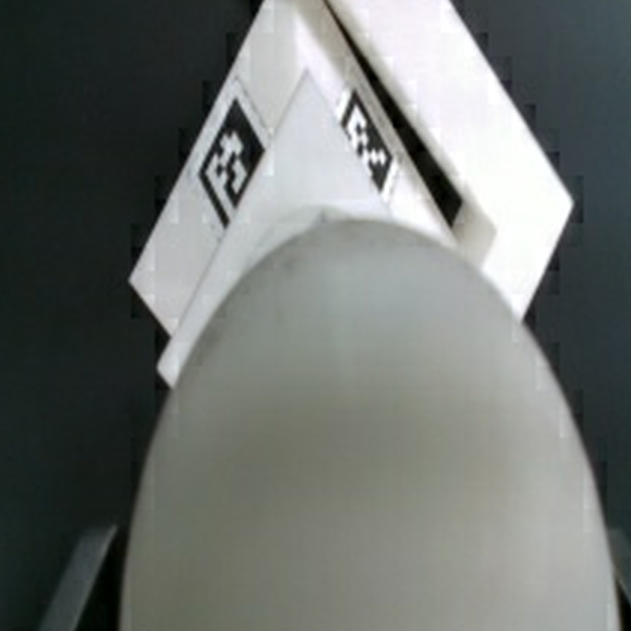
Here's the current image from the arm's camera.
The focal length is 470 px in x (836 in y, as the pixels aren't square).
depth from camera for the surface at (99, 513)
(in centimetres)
19.1 cm
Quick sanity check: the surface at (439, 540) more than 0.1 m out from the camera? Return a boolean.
False
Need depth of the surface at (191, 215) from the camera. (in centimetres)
16.0 cm
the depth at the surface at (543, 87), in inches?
7.0 in
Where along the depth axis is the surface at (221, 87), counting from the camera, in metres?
0.167 m
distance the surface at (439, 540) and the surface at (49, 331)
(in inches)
6.4 in
